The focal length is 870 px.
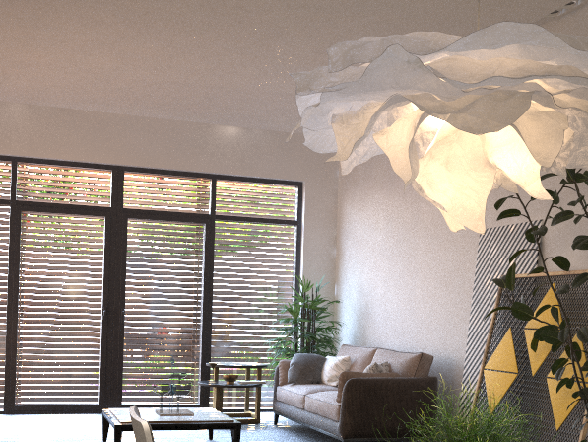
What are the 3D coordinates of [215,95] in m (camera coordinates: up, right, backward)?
(1.26, -0.79, -9.10)

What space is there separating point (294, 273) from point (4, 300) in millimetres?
3452

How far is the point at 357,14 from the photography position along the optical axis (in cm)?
654

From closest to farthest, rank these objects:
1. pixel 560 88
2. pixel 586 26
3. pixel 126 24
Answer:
pixel 560 88, pixel 586 26, pixel 126 24

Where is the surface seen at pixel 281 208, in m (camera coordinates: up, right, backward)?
(0.15, -0.16, -11.15)

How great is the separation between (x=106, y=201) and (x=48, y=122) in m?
1.08

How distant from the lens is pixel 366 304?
10013mm

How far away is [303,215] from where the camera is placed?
36.3 feet

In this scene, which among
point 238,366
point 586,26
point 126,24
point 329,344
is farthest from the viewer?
point 329,344

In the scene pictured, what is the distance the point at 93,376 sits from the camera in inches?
404

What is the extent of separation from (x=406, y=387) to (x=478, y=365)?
2.44 ft

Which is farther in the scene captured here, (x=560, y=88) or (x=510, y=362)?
(x=510, y=362)

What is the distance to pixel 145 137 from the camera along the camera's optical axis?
416 inches

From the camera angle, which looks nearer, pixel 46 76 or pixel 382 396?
pixel 382 396

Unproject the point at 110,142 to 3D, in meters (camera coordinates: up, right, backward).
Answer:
(0.89, -2.12, -10.43)

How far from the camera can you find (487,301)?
23.8 feet

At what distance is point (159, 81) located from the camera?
28.5ft

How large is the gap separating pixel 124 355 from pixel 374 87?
8771mm

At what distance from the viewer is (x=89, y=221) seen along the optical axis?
10.4 m

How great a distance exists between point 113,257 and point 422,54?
345 inches

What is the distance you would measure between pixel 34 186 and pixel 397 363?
15.9 ft

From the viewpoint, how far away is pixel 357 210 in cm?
1053

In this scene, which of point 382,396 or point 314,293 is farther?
point 314,293
